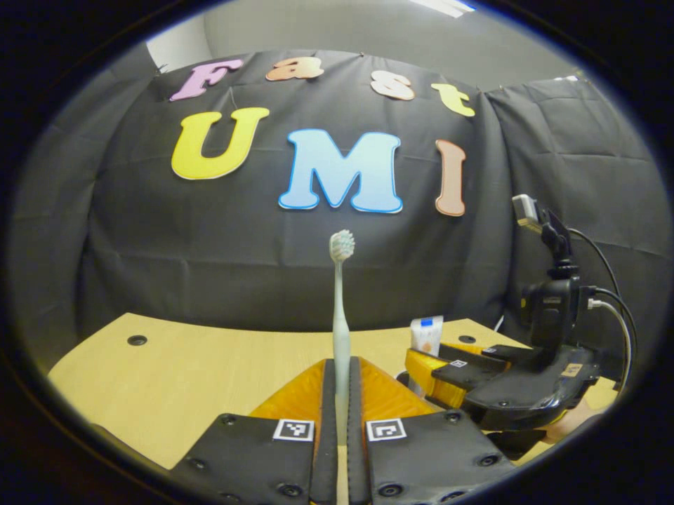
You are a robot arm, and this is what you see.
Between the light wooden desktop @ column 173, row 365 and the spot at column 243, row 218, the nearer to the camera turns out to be the light wooden desktop @ column 173, row 365.
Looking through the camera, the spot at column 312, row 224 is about 70.4 cm away.
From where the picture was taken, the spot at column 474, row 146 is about 82.2 cm away.
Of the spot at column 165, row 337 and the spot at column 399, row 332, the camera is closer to the spot at column 165, row 337.
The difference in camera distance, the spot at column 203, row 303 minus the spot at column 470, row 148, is -17.4 cm.
